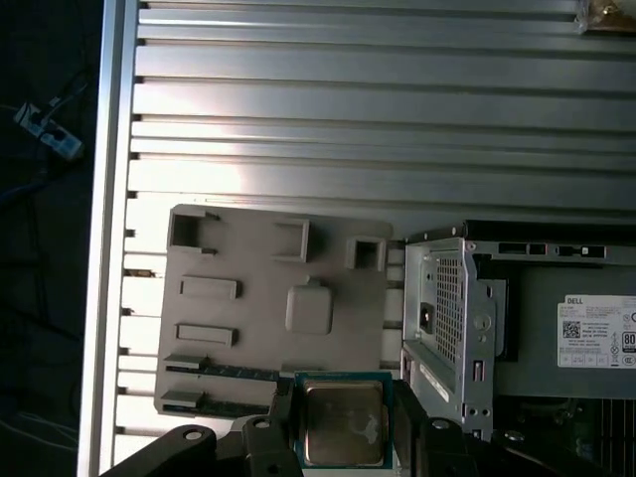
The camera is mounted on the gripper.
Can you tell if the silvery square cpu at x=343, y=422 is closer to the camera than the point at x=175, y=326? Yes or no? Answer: Yes
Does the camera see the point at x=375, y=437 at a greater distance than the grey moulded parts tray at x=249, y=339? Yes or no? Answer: No
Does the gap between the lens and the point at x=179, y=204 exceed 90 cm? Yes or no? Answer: No
